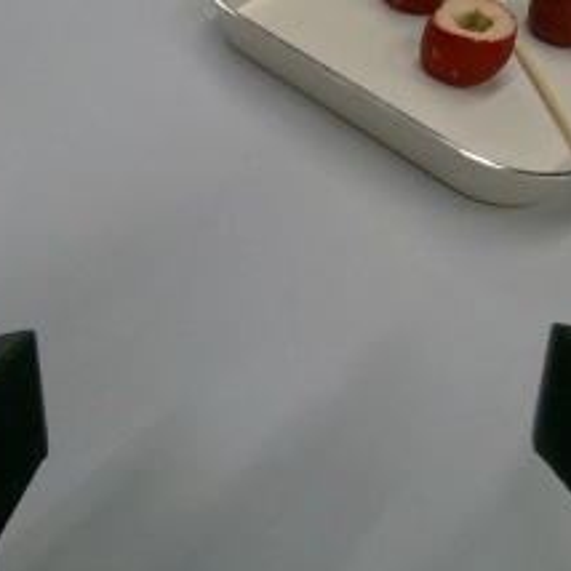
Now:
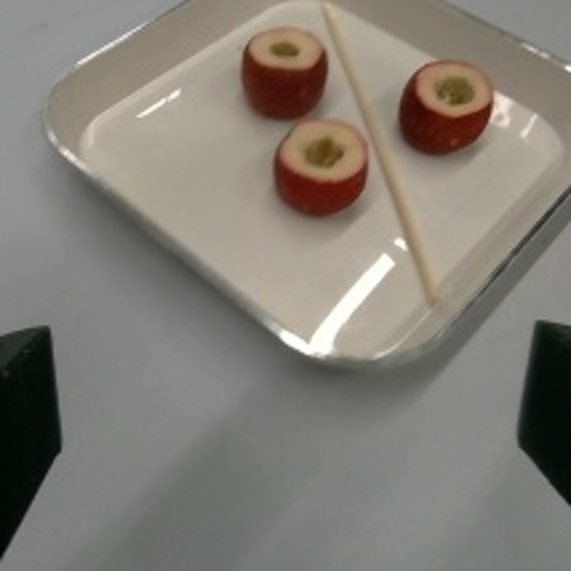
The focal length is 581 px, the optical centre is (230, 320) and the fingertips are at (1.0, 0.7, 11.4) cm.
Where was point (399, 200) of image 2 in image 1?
[536, 78]
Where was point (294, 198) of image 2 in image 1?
[444, 65]
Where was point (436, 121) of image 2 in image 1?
out of view
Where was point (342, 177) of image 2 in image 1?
[496, 38]
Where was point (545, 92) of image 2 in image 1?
out of view
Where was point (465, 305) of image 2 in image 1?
out of view
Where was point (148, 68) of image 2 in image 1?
out of view
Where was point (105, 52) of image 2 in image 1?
out of view
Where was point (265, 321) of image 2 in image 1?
[440, 142]
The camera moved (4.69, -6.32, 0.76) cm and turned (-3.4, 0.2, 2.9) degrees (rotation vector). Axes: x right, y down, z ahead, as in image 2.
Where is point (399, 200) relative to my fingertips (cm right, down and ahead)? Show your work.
Same point in image 1: (536, 78)
Lens distortion: small
With the camera's turn undone = (536, 78) rotated by (3.4, -0.2, -2.9) degrees = (528, 21)
Shift in y = 21 - 200 = -179 px
Pixels from centre = 21 - 320 = -299 px
Depth = (focal length * move down - pixels from centre * move ahead) / shift = (581 * (-6.32) - (-299) * 0.76) / (-179) = (-3671.92 - (-227.24)) / (-179) = -3444.68 / (-179) = 19.2 cm
Right of the camera = (x - centre x) * depth / focal length = (399 - 230) * 19.2 / 581 = 5.6 cm
Down from the camera = (y - centre y) * depth / focal length = (200 - 320) * 19.2 / 581 = -4.0 cm
Offset = (right, down, depth) - fingertips = (5.6, -4.0, 19.2) - (1.0, 0.7, 11.4) = (4.6, -4.7, 7.8) cm
Would closing now pinch that exact spot? no
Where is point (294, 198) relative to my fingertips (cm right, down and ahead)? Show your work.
Same point in image 1: (444, 65)
Lens distortion: small
With the camera's turn undone = (444, 65) rotated by (3.4, -0.2, -2.9) degrees = (433, 12)
Shift in y = 12 - 198 = -186 px
Pixels from centre = 12 - 320 = -308 px
Depth = (focal length * move down - pixels from centre * move ahead) / shift = (581 * (-6.32) - (-308) * 0.76) / (-186) = (-3671.92 - (-234.08)) / (-186) = -3437.84 / (-186) = 18.5 cm
Right of the camera = (x - centre x) * depth / focal length = (294 - 230) * 18.5 / 581 = 2.0 cm
Down from the camera = (y - centre y) * depth / focal length = (198 - 320) * 18.5 / 581 = -3.9 cm
Offset = (right, down, depth) - fingertips = (2.0, -3.9, 18.5) - (1.0, 0.7, 11.4) = (1.0, -4.6, 7.1) cm
Would closing now pinch that exact spot? no
